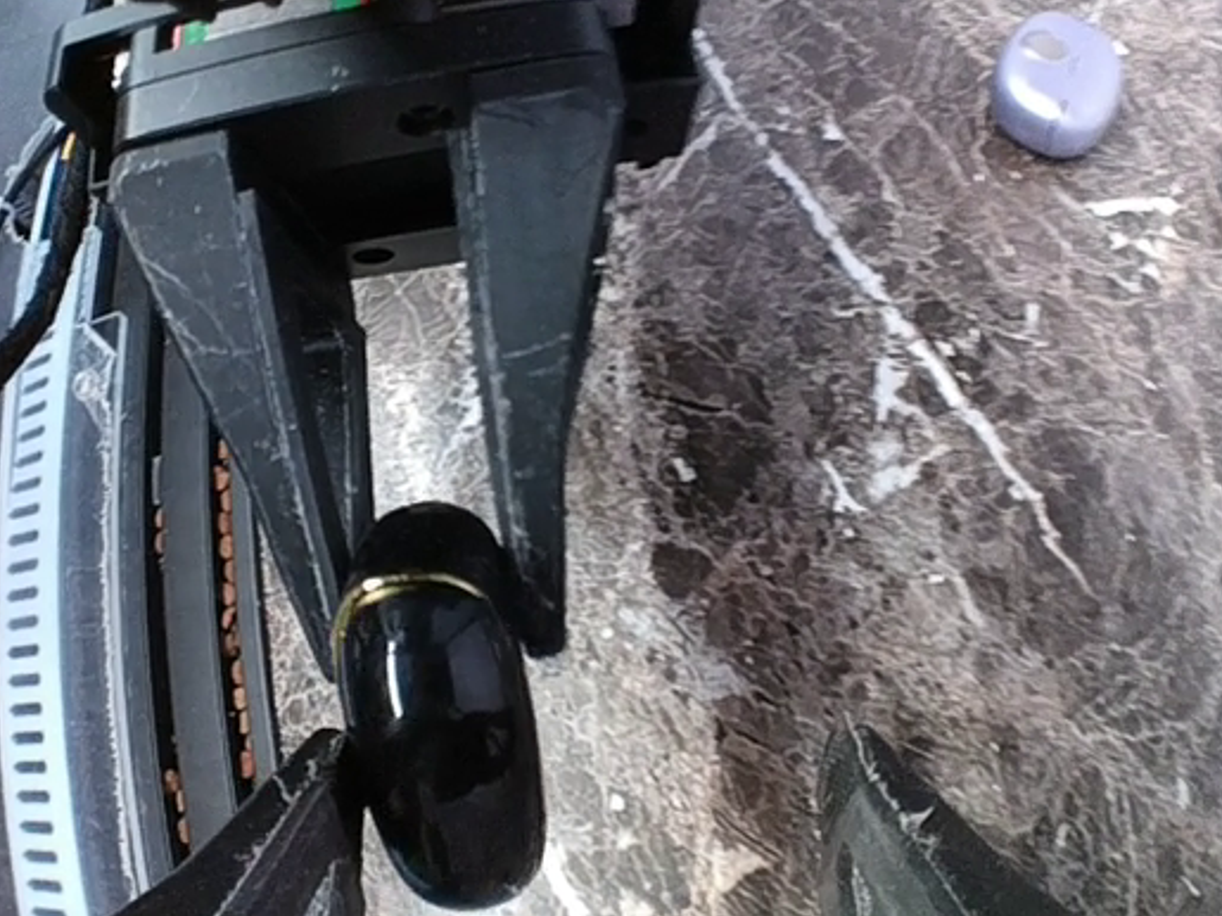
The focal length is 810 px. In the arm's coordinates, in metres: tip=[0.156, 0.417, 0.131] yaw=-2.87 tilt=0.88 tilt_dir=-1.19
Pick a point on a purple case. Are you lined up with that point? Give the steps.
Purple case: at (1057, 86)
Where the gripper would land if lowered vertically: (652, 739)
Gap right in the picture ~ 0.149 m
Gap up in the picture ~ 0.192 m
Picture right, in the arm's axes = (cos(yaw), sin(yaw)) = (cos(-2.87), sin(-2.87)) = (-0.963, -0.268)
Picture up, in the arm's axes = (-sin(yaw), cos(yaw)) = (0.268, -0.963)
Move = gap right * picture right + gap up * picture up = 0.149 * (-0.963, -0.268) + 0.192 * (0.268, -0.963) = (-0.092, -0.225) m
Target = tip + move = (0.156, 0.417) + (-0.092, -0.225) = (0.064, 0.192) m
Distance to move = sqrt((-0.092)**2 + (-0.225)**2) = 0.243 m
Lined up (within 0.02 m)? 0.243 >= 0.02, so no
